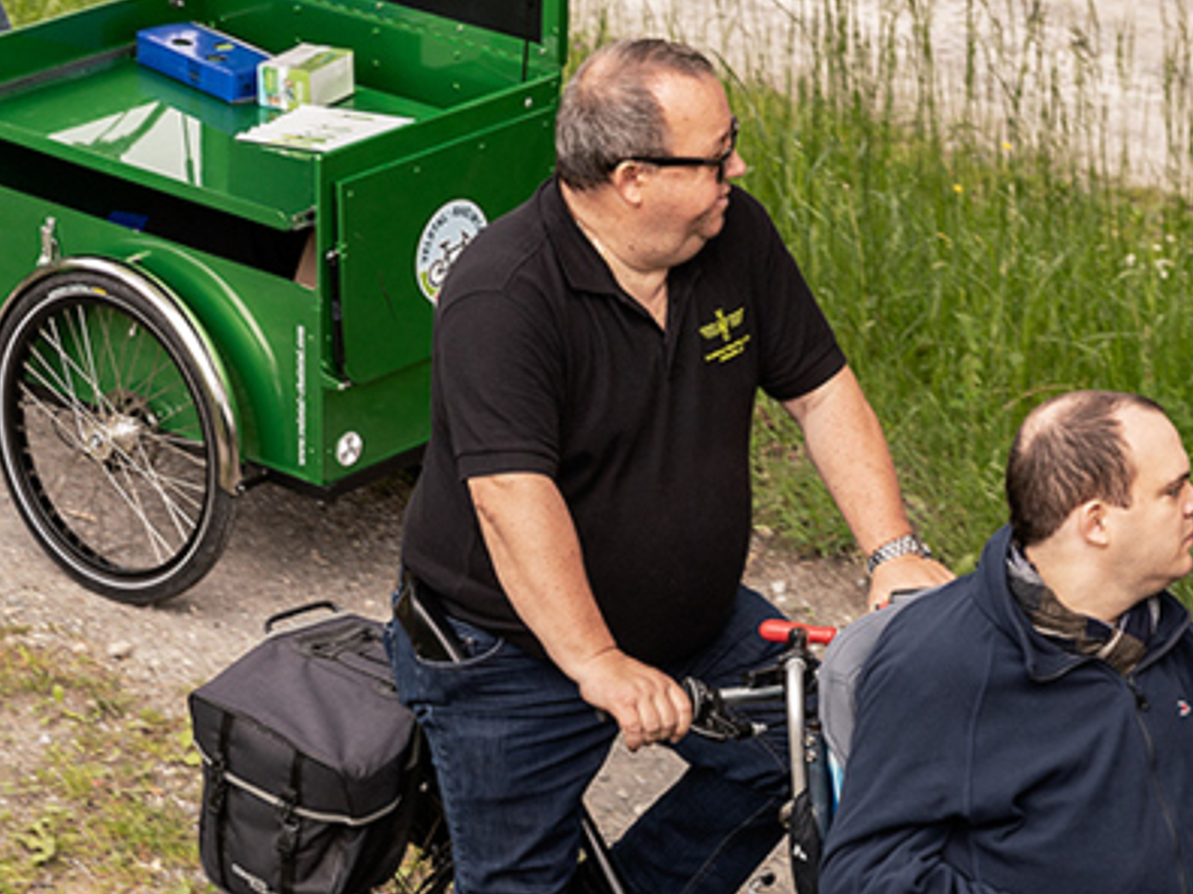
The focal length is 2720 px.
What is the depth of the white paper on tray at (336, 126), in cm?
635.9
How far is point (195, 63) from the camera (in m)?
6.891
